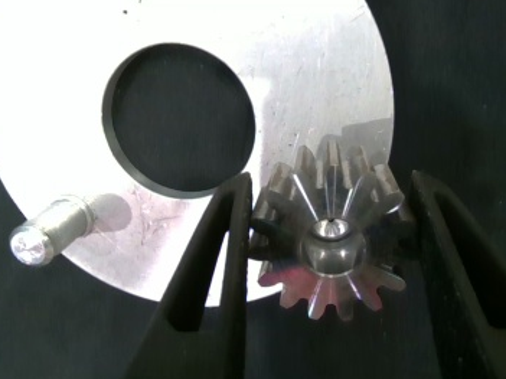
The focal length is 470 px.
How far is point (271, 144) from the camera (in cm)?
14.9
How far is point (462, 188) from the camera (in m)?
0.16
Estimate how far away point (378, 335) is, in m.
0.18
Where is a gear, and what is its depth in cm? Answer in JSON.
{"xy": [329, 218], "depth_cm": 10.7}
